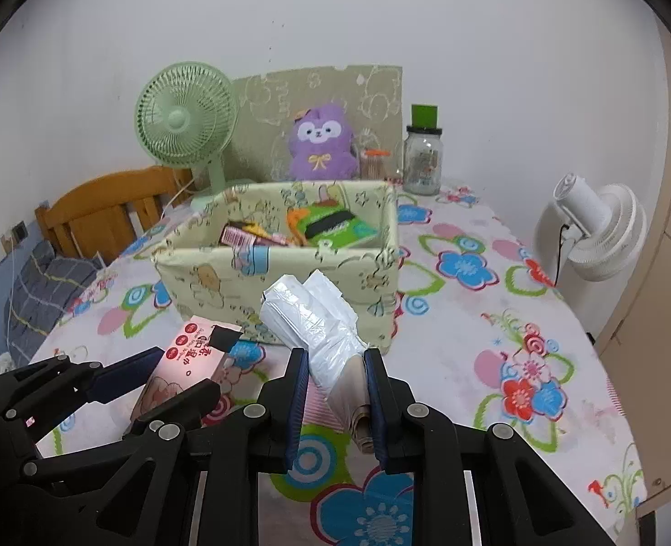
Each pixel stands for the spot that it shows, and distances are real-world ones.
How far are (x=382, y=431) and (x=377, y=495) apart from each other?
0.353ft

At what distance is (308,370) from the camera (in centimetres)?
11.5

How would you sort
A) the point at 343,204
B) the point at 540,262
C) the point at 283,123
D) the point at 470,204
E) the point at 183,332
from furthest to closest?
the point at 540,262
the point at 283,123
the point at 470,204
the point at 343,204
the point at 183,332

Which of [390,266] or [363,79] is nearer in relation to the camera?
[390,266]

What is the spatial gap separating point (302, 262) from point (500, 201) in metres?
0.696

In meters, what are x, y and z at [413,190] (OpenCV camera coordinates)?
(0.156, -0.167, 0.535)

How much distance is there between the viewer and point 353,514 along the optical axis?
0.393 feet

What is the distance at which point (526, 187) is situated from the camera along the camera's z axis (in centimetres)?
61.8

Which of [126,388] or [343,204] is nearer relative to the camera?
[126,388]

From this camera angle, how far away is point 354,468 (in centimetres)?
14.6

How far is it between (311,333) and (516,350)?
0.659ft

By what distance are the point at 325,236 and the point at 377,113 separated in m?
0.502

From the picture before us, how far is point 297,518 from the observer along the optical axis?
11.8 cm

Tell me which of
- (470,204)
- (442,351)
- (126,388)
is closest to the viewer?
(126,388)

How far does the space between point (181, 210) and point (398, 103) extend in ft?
1.840

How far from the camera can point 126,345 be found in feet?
0.782

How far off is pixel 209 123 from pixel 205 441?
50.6cm

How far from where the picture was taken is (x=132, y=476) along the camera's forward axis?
40 mm

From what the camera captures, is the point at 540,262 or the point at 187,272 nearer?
the point at 187,272

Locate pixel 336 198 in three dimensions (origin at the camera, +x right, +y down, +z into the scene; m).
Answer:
(0.001, -0.082, 0.300)

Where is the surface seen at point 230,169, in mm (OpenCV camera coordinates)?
(-275, -275, 668)

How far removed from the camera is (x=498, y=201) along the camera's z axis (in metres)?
0.654

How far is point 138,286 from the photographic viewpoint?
0.328 metres
